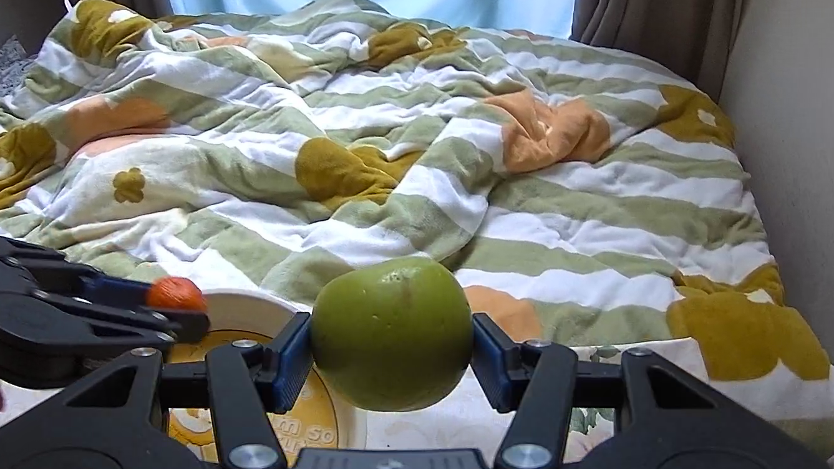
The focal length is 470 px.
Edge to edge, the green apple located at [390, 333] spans 4.4 centimeters.
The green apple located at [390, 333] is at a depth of 11.5 centimeters.
